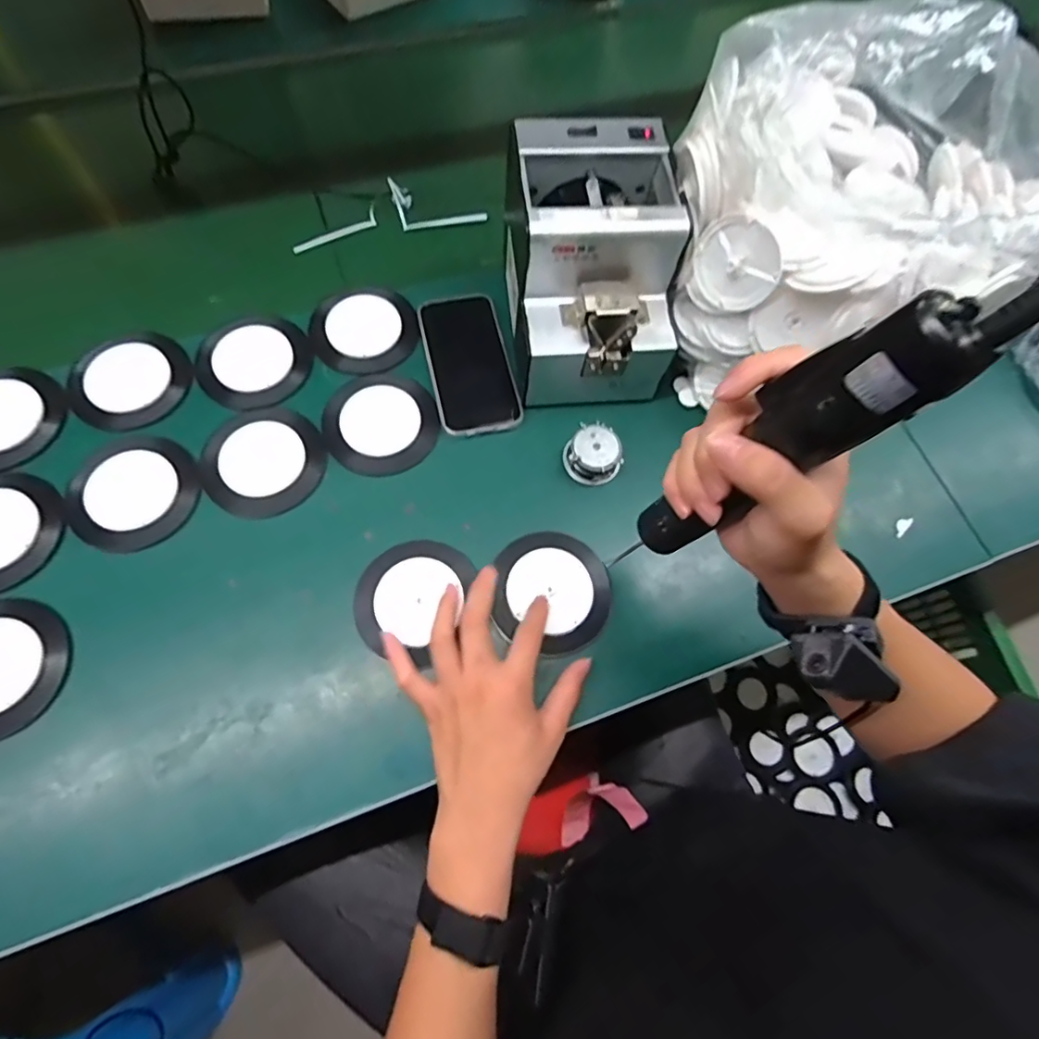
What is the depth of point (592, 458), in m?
0.47
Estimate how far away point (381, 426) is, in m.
0.49
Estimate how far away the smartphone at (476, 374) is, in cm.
51.8
